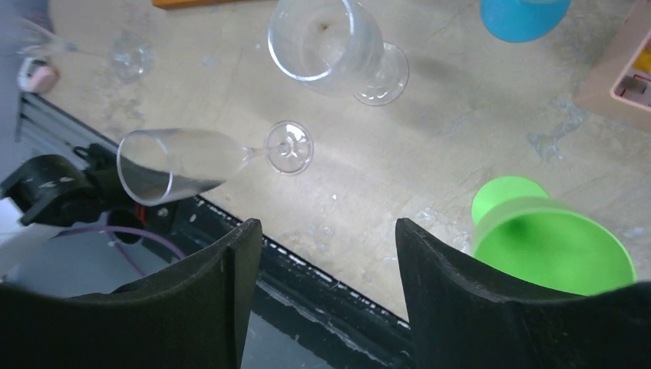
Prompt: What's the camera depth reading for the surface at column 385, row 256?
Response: ~40.1 cm

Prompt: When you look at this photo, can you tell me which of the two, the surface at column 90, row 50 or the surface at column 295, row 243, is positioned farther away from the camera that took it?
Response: the surface at column 90, row 50

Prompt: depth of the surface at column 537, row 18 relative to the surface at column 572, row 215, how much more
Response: ~11.8 cm

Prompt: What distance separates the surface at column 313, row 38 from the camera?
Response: ~21.8 cm

